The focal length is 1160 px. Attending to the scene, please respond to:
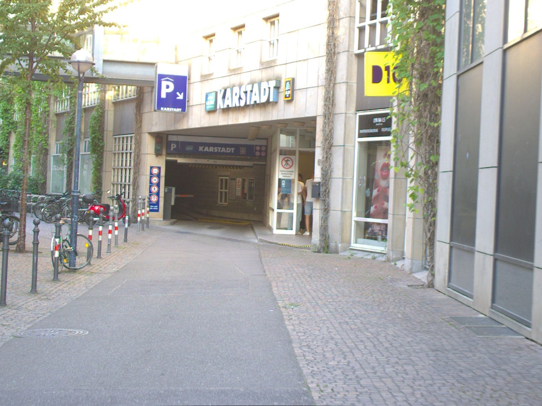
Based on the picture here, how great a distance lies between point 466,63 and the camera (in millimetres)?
16392

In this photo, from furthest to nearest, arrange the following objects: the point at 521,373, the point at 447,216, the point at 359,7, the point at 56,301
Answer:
the point at 359,7 > the point at 447,216 > the point at 56,301 > the point at 521,373

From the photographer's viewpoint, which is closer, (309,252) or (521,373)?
(521,373)

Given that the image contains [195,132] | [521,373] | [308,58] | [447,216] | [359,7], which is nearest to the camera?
[521,373]

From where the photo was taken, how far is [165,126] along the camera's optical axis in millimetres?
40121

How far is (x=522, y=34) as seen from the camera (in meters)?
13.2

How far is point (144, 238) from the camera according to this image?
31.7m

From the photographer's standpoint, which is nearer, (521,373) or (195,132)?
(521,373)

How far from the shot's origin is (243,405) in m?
8.19

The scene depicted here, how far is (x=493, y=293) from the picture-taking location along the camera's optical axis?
13.8 metres

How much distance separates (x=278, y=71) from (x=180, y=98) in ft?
20.7

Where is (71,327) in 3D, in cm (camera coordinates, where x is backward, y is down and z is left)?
(-1256, 134, 216)

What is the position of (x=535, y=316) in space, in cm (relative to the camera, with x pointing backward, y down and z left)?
(-1189, 115, -269)

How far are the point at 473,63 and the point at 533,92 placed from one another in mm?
4015

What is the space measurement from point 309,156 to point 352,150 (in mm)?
6855

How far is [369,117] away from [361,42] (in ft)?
5.65

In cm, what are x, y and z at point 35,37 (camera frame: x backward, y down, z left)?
(-2519, -359, 514)

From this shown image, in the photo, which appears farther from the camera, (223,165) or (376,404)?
(223,165)

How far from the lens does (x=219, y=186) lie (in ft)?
163

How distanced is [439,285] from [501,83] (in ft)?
16.2

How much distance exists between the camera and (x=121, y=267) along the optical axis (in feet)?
73.5

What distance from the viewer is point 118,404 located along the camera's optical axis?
26.5 ft

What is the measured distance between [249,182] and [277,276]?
26.9 m
